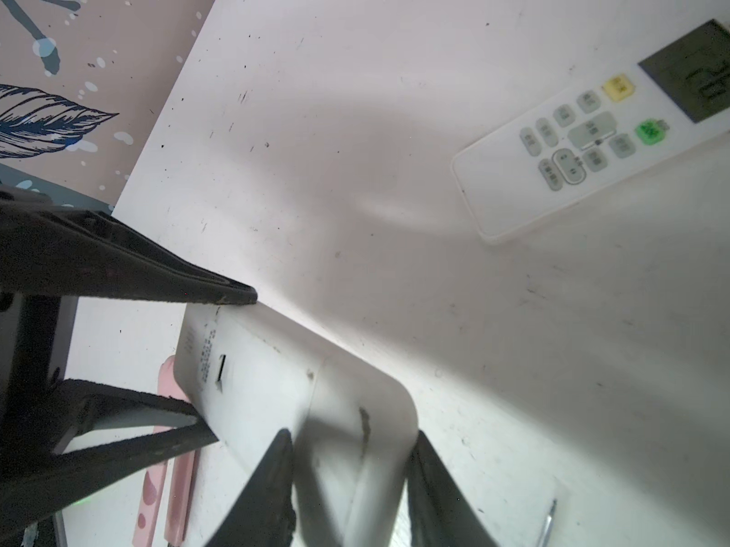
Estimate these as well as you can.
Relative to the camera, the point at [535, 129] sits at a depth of 0.160 m.
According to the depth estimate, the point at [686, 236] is 0.134 m from the camera.
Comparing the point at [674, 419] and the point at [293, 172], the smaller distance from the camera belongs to the point at [674, 419].
